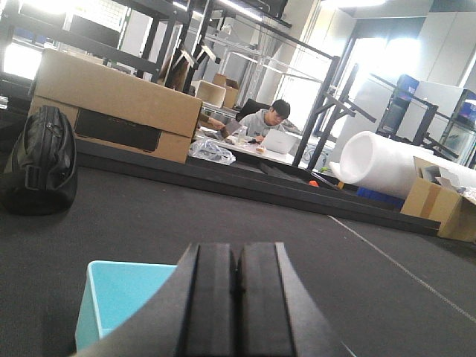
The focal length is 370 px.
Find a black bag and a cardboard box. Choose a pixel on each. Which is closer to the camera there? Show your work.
Black bag: at (39, 178), depth ~ 71.7 cm
Cardboard box: at (123, 105), depth ~ 111.3 cm
Depths: 71.7 < 111.3
Closer: black bag
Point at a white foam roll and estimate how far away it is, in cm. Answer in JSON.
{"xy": [375, 163], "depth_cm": 205.6}
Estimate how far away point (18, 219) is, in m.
0.697
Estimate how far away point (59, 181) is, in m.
0.759
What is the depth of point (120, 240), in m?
0.742
